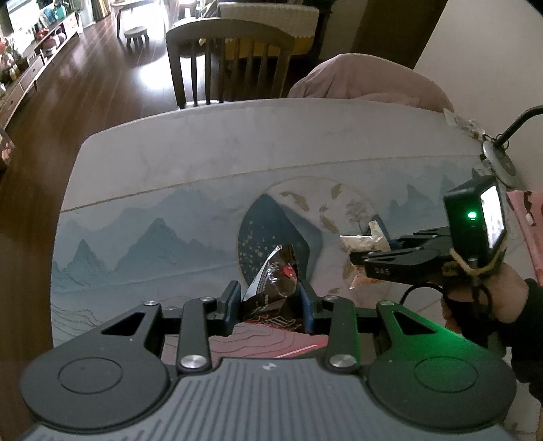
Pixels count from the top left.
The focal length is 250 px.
distant one of the spot at pixel (346, 224), the spot at pixel (332, 146): spot at pixel (332, 146)
closest between the dark brown snack packet at pixel (277, 281) and the pink cushion at pixel (366, 81): dark brown snack packet
lens-to-spot at pixel (209, 245) distance (cm): 34.1
